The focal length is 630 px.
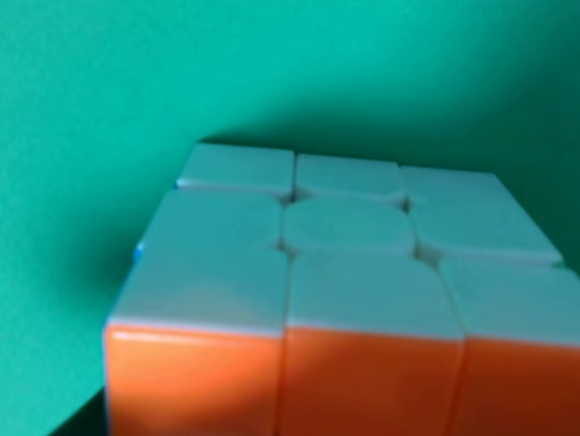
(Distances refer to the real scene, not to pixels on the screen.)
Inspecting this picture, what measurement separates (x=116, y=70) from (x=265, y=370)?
6.7 centimetres

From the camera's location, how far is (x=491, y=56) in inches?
4.38

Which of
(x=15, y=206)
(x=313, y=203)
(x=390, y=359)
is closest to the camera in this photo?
(x=390, y=359)

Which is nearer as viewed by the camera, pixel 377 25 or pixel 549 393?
pixel 549 393

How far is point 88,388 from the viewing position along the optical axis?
142mm

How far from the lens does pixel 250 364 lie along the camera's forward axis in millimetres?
70

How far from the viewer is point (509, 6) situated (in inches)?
4.25

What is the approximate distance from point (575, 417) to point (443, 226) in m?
0.032

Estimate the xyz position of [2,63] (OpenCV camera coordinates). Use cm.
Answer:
(-5.1, -2.7, 11.3)

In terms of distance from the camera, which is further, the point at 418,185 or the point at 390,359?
the point at 418,185

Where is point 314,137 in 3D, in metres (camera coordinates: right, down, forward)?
(0.005, -0.015, 0.118)

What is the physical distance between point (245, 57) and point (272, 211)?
0.108 feet

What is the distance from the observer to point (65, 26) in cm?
11.0

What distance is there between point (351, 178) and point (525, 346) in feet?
0.155

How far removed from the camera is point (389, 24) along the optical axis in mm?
109

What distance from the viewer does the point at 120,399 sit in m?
0.072

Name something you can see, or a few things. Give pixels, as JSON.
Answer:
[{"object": "cube", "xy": [348, 320]}]

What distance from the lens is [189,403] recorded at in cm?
7.2
